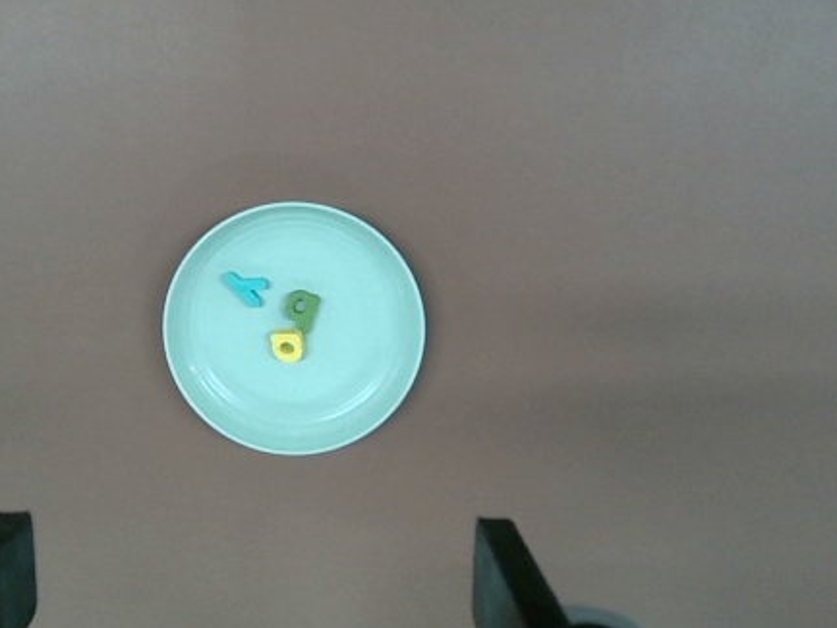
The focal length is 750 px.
Give me the range from the camera to the blue plate at (308, 389). Tell me briefly.
Answer: Approximately 59.5cm.
how wide would u say the blue plate at (308, 389) is
Tell me briefly.
Answer: I'd say 19.8cm.
